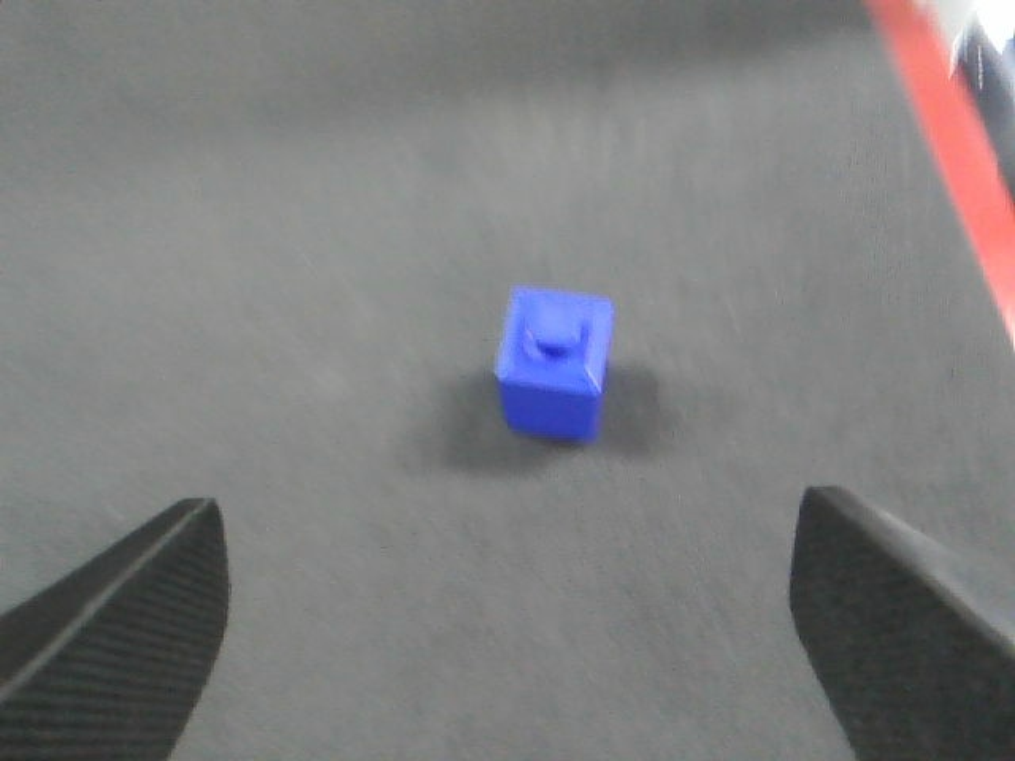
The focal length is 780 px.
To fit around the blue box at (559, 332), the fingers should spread 4.7 cm.
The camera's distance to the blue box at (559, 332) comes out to 32.6 cm.
